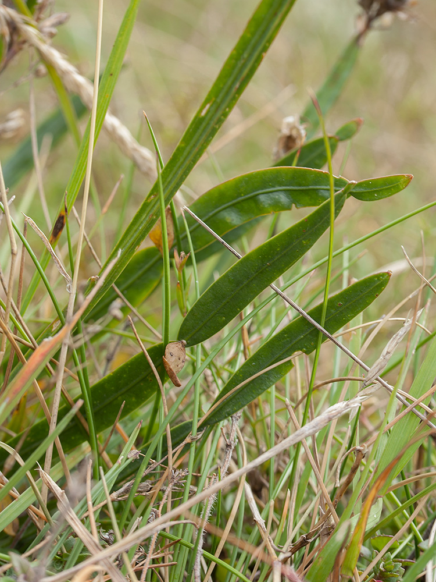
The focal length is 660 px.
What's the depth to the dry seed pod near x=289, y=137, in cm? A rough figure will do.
It's roughly 15 cm from the lens.

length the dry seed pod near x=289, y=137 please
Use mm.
Best guess, 11 mm.

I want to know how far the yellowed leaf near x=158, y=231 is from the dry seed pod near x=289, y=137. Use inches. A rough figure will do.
approx 2 in

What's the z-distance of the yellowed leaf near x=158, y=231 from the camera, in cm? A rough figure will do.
Estimated at 13 cm.

